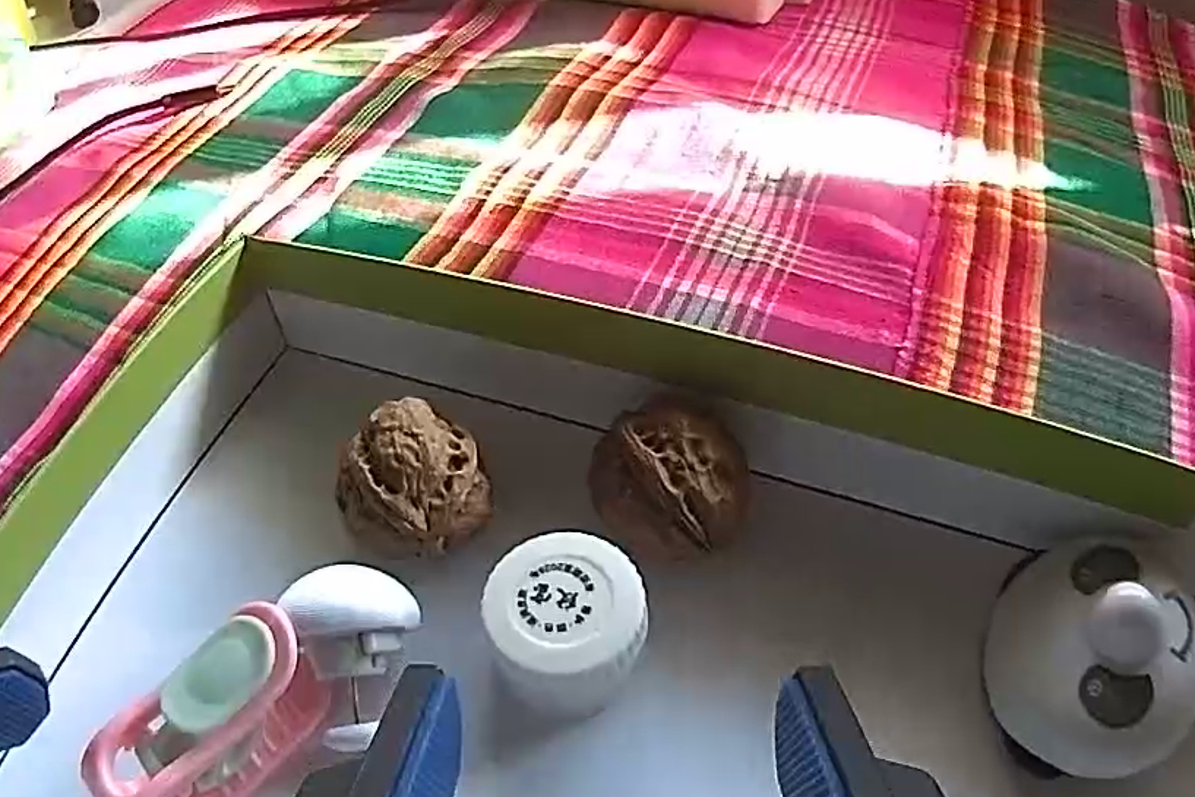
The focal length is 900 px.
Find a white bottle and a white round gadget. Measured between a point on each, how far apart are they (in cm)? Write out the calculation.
White bottle: at (563, 617), depth ≈ 14.1 cm
White round gadget: at (1094, 661), depth ≈ 12.9 cm
Difference across the image ≈ 8.6 cm
Depth difference = 14.1 - 12.9 = 1.2 cm
Straight-line distance = sqrt(difference across the image^2 + depth difference^2) = sqrt(8.6^2 + 1.2^2) = 8.7 cm
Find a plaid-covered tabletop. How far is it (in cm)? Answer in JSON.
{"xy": [762, 170], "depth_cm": 24.0}
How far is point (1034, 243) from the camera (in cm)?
21.7
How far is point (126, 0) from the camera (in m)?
0.40
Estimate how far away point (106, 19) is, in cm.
38.1
